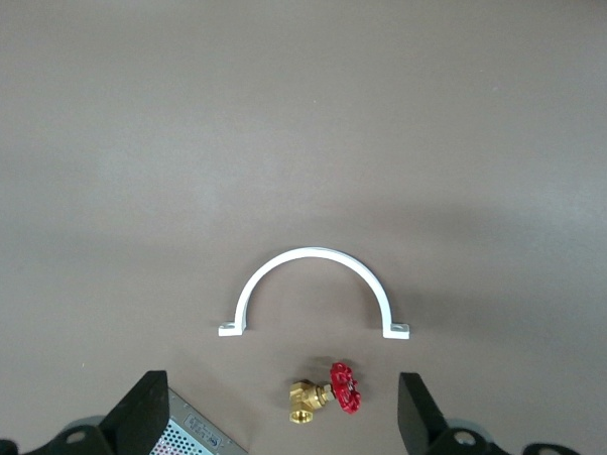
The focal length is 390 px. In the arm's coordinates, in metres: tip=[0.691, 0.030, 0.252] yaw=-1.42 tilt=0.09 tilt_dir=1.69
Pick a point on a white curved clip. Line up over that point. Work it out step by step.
White curved clip: pixel (392, 330)
Where the gripper would land: (320, 283)
Gap right in the picture ≈ 0.074 m
Gap up in the picture ≈ -0.045 m
Picture right, in the arm's axes = (cos(yaw), sin(yaw)) = (cos(-1.42), sin(-1.42)) = (0.150, -0.989)
Picture up, in the arm's axes = (-sin(yaw), cos(yaw)) = (0.989, 0.150)
Move = gap right * picture right + gap up * picture up = 0.074 * (0.150, -0.989) + (-0.045) * (0.989, 0.150) = (-0.033, -0.080) m
New position = tip + move = (0.691, 0.030) + (-0.033, -0.080) = (0.658, -0.050) m
Length of the move = sqrt((-0.033)^2 + (-0.080)^2) = 0.087 m
Lined up to begin with (within 0.02 m)? 0.087 >= 0.02, so no
